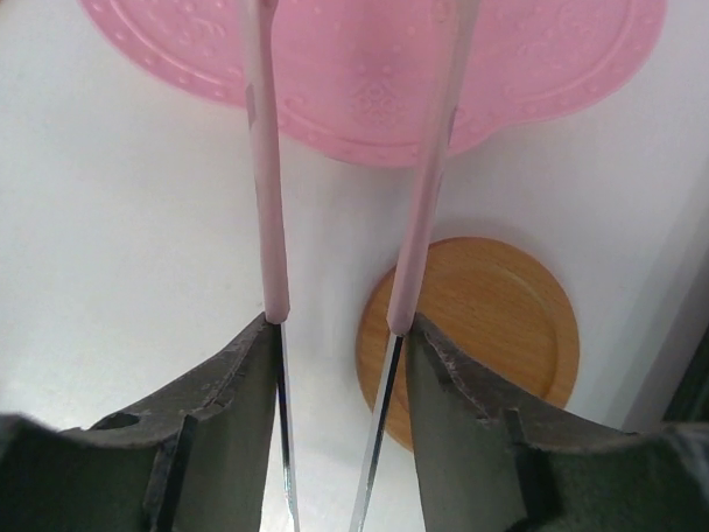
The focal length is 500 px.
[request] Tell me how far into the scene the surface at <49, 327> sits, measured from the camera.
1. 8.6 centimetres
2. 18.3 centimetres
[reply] 2.
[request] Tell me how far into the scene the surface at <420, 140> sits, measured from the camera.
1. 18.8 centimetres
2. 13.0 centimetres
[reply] 1.
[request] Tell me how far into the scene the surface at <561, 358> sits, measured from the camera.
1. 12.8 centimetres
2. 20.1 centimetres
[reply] 2.
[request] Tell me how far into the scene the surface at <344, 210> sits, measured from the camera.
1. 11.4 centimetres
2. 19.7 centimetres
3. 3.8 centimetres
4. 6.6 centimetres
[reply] 2.
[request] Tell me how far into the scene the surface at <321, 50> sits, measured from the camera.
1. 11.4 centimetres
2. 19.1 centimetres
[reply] 2.
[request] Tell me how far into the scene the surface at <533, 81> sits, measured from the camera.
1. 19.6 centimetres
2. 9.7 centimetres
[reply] 1.
